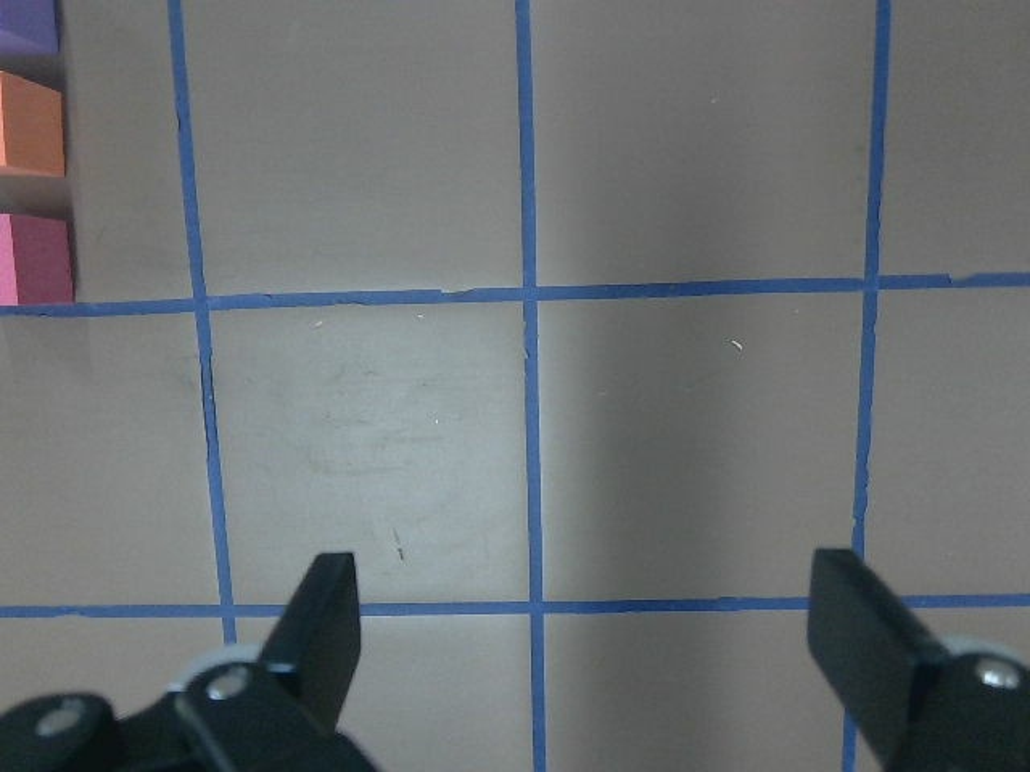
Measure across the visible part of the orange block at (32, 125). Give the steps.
True size ≈ 6.0 cm
Opposite edges: (32, 82), (32, 174)
Size in the image = 174 - 82 = 92 px
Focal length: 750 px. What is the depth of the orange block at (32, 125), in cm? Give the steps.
Distance from the camera = focal length × true size / size in the image = 750 × 6.0 / 92 = 48.9 cm
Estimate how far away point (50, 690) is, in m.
0.60
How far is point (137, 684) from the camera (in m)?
0.60
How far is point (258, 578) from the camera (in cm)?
58.0
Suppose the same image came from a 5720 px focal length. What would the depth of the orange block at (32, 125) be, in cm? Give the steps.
Distance from the camera = focal length × true size / size in the image = 5720 × 6.0 / 92 = 373.0 cm
